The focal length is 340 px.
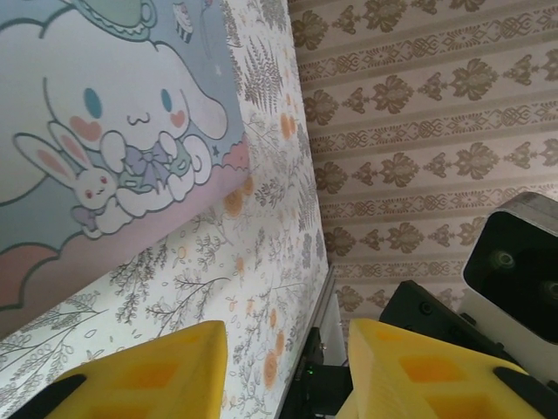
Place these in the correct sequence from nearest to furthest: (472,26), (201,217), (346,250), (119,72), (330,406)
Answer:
1. (119,72)
2. (201,217)
3. (330,406)
4. (472,26)
5. (346,250)

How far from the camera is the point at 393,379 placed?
0.201ft

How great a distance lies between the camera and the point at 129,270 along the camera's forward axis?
200mm

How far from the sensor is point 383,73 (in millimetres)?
612

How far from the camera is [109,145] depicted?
0.099 meters

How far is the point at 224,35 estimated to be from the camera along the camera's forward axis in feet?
0.575

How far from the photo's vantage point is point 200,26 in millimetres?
152

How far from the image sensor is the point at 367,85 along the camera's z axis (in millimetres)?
626

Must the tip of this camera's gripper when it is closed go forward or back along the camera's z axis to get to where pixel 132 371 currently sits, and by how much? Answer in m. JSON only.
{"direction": "back", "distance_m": 0.024}

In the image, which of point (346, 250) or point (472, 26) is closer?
point (472, 26)

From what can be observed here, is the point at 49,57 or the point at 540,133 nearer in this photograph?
the point at 49,57

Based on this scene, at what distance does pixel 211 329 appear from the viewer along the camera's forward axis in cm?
8.3

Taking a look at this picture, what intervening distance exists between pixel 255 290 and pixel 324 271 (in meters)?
0.333

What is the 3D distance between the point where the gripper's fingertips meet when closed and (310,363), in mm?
436

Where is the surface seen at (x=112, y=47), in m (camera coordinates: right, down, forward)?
(-0.052, -0.049, 0.102)

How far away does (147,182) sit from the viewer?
11.3 centimetres

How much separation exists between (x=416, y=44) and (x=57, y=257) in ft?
2.133

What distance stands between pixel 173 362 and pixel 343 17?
26.30 inches

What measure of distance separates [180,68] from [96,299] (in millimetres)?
125

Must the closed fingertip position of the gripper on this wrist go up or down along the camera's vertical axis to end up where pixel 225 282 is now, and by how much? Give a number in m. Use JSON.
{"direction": "down", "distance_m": 0.030}

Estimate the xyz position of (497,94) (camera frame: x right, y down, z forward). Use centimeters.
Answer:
(36.5, -19.5, 56.9)

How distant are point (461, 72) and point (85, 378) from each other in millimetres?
671

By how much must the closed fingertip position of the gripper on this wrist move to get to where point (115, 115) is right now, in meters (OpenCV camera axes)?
(-0.052, -0.063, 0.008)

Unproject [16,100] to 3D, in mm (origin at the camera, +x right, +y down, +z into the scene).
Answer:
(-59, -24, 75)

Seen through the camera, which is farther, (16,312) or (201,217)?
(201,217)

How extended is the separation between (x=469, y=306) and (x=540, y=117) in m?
0.559

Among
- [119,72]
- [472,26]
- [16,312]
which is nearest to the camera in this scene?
[16,312]
